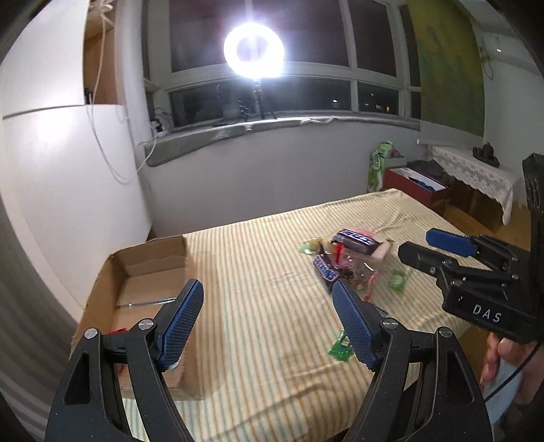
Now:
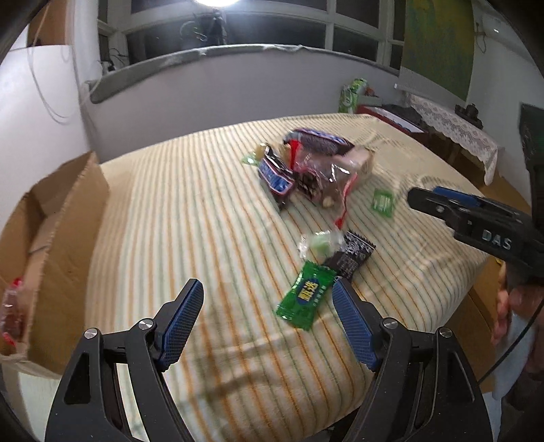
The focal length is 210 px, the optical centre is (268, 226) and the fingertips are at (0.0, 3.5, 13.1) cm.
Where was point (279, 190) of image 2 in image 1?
[329, 278]
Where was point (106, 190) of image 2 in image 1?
[194, 266]
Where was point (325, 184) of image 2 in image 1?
[358, 276]
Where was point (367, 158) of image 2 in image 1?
[387, 250]
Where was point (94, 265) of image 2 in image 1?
[199, 327]
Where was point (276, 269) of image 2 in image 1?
[328, 329]
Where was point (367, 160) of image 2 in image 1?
[387, 251]
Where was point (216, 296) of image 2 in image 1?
[294, 345]
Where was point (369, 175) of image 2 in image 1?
[389, 260]
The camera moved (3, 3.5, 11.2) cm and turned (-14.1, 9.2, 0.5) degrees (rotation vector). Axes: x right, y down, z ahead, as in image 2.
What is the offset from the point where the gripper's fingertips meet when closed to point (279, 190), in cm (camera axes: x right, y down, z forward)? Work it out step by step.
In image 1: (329, 278)
Lens distortion: too large to triangulate
Depth ≈ 19.2 cm
Right of the camera = (x − centre x) × depth ÷ focal length = (279 − 268) × 19.2 ÷ 210 = 1.0 cm
Down from the camera = (y − centre y) × depth ÷ focal length = (190 − 226) × 19.2 ÷ 210 = -3.3 cm
From the fingertips = (right, down, depth) − fingertips = (1.0, -3.3, 19.2) − (0.0, 3.5, 13.1) = (1.0, -6.8, 6.1) cm
Would closing now pinch that exact spot? no
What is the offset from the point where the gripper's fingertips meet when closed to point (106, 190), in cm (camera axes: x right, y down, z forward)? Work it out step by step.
In image 1: (194, 266)
Lens distortion: too large to triangulate
Depth ≈ 20.9 cm
Right of the camera ≈ -20.9 cm
Down from the camera ≈ -4.6 cm
From the fingertips = (right, down, depth) − fingertips = (-20.9, -4.6, 20.9) − (0.0, 3.5, 13.1) = (-20.9, -8.1, 7.8) cm
Would closing now pinch that exact spot? no
